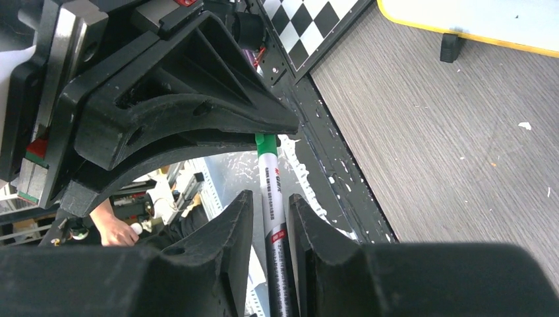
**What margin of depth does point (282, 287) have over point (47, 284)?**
around 8.0 centimetres

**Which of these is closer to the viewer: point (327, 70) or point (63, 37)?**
point (63, 37)

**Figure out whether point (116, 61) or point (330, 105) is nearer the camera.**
point (116, 61)

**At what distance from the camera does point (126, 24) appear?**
around 10.1 centimetres

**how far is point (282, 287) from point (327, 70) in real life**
around 38.5 centimetres

